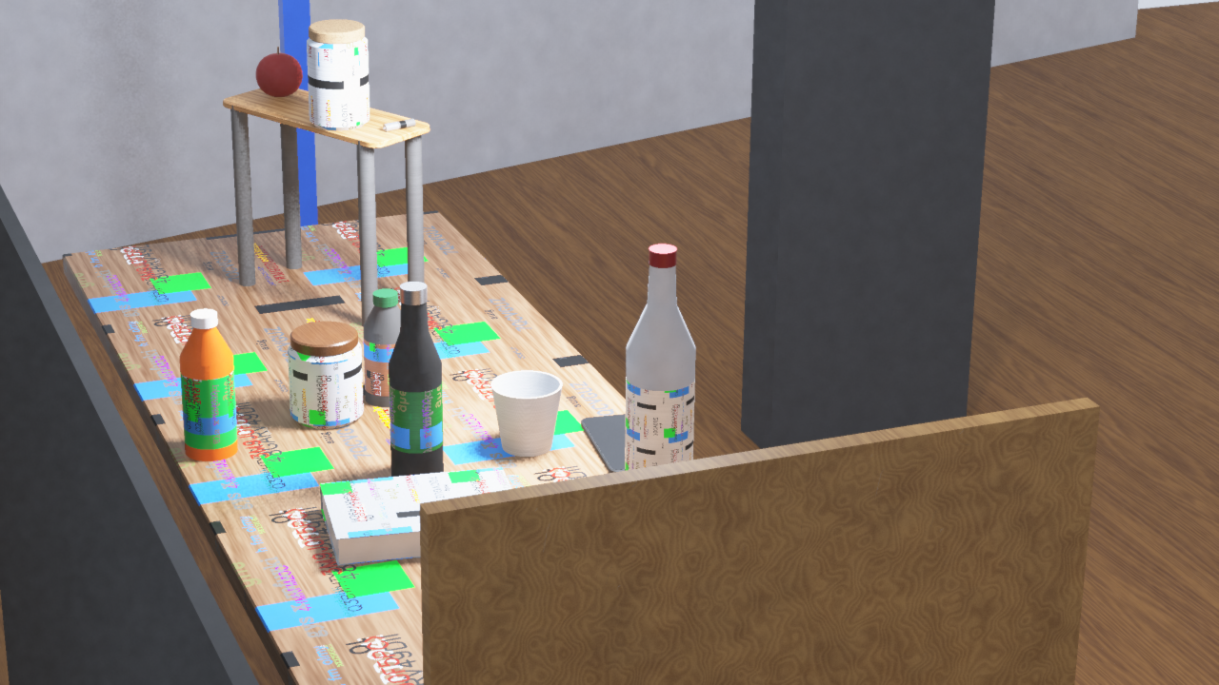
| the bottle seen at 380,345 z distance from camera | 2.99 m |
| the cup seen at 527,411 z distance from camera | 2.86 m |
| the surface at 295,366 z distance from camera | 2.93 m |
| the jar seen at 338,74 z distance from camera | 3.16 m |
| the surface at 312,351 z distance from camera | 2.92 m |
